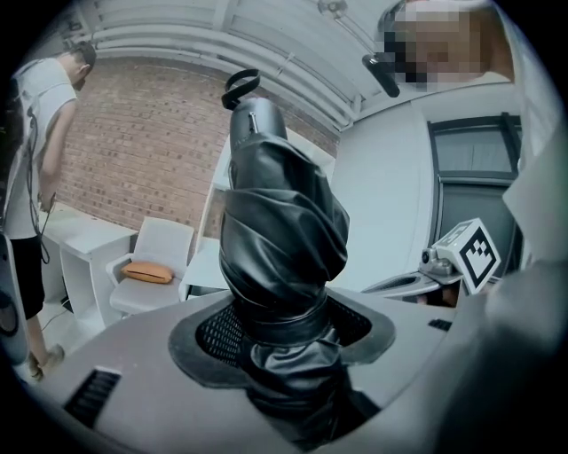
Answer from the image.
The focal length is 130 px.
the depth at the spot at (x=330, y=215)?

8.2cm

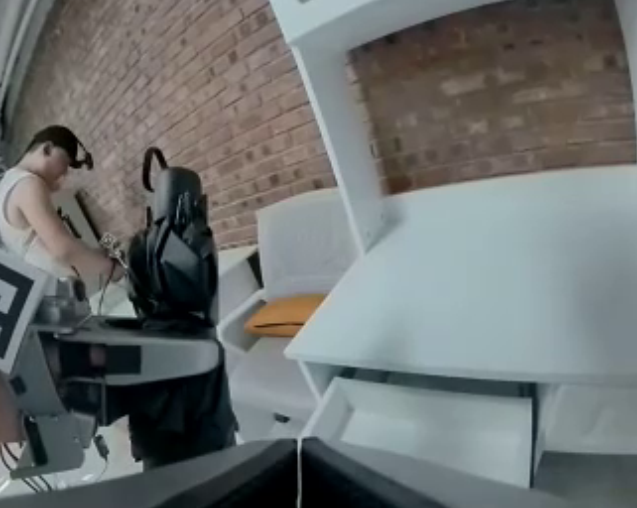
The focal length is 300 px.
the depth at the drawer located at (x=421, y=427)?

48.2cm

